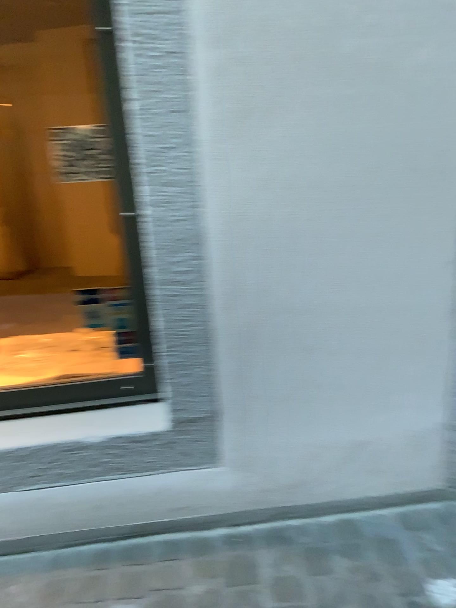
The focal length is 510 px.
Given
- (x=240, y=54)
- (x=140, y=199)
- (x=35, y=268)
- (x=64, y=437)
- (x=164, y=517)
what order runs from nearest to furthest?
1. (x=240, y=54)
2. (x=140, y=199)
3. (x=64, y=437)
4. (x=164, y=517)
5. (x=35, y=268)

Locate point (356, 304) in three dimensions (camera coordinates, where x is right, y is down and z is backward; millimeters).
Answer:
(369, 19, -1446)

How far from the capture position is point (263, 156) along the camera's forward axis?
4.27 feet

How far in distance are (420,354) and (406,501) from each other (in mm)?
519

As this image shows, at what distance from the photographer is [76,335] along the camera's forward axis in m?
1.98

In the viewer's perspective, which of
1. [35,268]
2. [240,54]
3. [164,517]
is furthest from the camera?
[35,268]

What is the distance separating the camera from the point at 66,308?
3.95 metres

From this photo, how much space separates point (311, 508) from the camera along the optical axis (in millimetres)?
1632

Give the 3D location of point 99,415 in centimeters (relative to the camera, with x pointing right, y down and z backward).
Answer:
(-39, 36, -154)

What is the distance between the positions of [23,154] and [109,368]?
3.05 m

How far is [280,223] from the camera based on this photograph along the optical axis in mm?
1356

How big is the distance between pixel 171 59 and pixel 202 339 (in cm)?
73

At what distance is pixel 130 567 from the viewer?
1.48 m

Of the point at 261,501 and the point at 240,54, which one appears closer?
the point at 240,54

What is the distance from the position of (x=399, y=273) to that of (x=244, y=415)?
24.1 inches

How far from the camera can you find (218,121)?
4.16 feet

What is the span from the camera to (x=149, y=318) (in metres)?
1.47

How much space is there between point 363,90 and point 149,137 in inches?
21.8

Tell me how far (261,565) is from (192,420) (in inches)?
18.1

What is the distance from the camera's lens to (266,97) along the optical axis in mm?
1261

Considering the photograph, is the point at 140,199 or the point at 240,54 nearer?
the point at 240,54

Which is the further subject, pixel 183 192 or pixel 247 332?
pixel 247 332

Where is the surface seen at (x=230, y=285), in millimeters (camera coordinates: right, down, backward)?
(9, -34, -1395)
